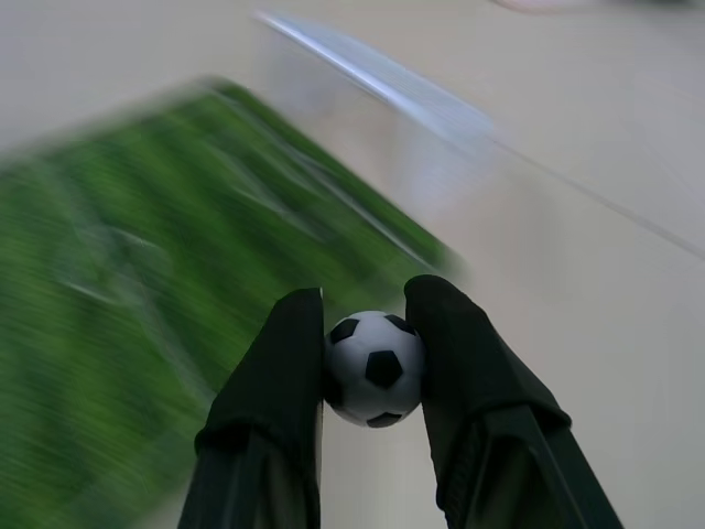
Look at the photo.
1. Looking at this photo, what's the depth of the soccer ball at 372,368? (Unit: centimetres)
7.6 centimeters
2. camera to the point at 271,315 distance pls
(Unit: centimetres)
8.1 centimeters
3. distance from camera to the point at 440,270? (Unit: centimetres)
19.8 centimeters
4. From this vantage point, how far off is the point at 367,200? (Unit: centimetres)
22.3 centimeters
5. Is it the case that the point at 461,370 is closer to the camera than the point at 367,205? Yes or no?
yes
